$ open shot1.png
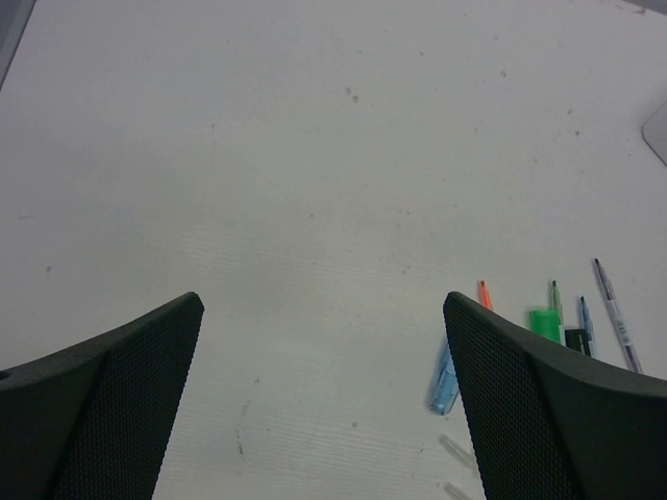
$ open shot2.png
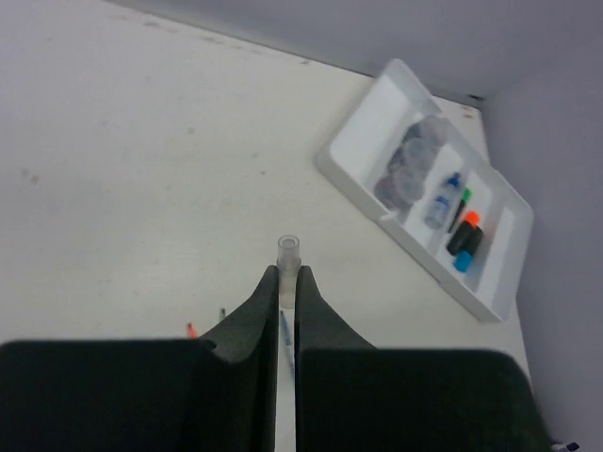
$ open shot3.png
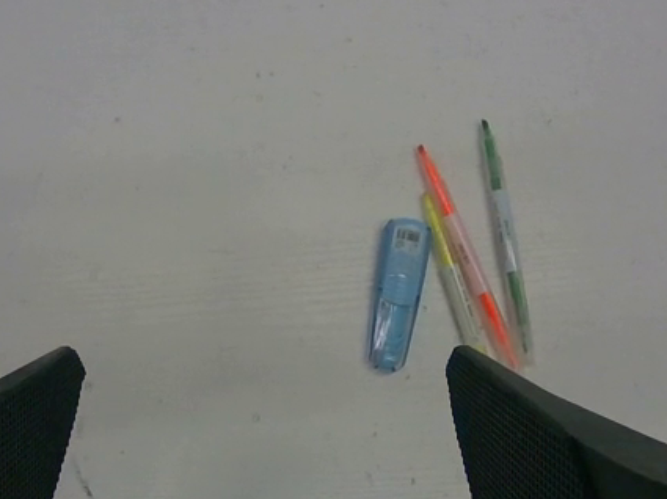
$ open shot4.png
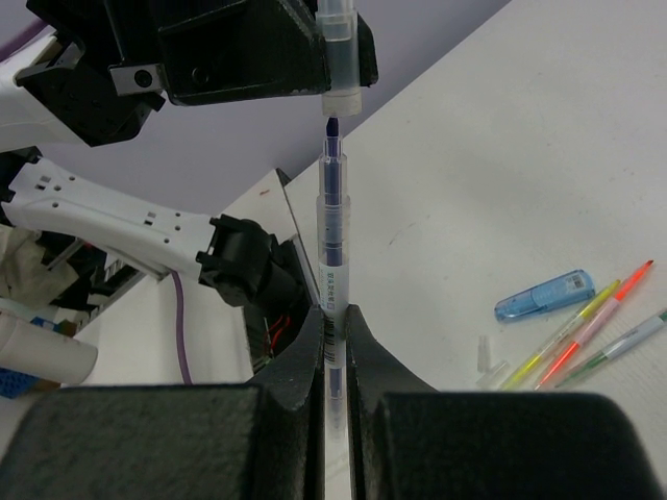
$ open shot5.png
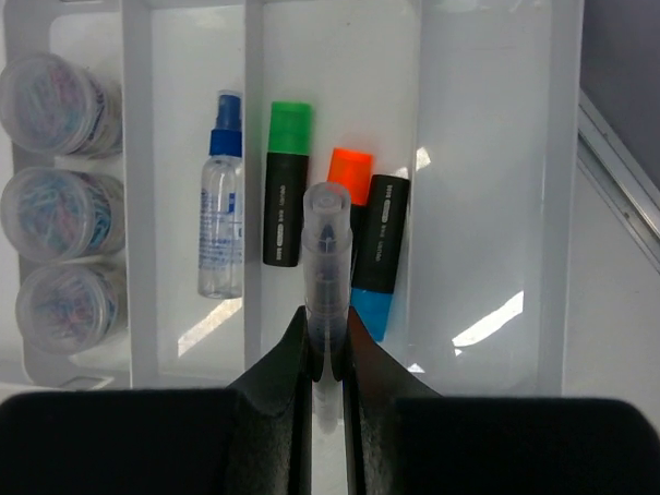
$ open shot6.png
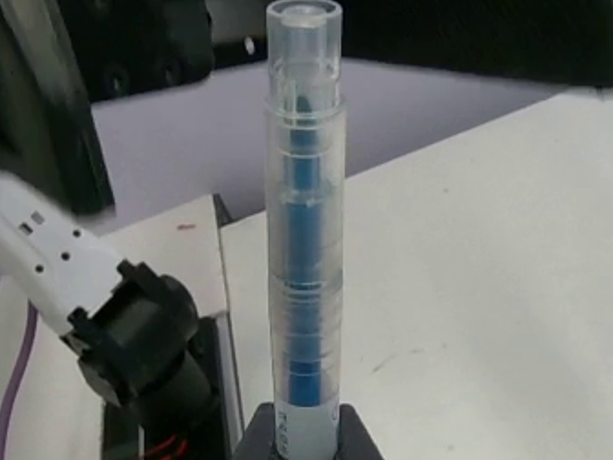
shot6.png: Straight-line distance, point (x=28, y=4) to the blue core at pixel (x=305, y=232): 0.046 m.
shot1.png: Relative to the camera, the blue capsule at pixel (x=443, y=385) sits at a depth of 0.363 m.
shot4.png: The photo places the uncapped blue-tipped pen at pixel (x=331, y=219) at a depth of 0.114 m.
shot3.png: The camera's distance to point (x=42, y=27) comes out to 0.363 m.
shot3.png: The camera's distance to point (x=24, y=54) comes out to 0.358 m.
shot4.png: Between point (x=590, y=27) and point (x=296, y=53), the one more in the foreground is point (x=296, y=53).
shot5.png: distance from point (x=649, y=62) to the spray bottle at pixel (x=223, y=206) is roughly 0.257 m
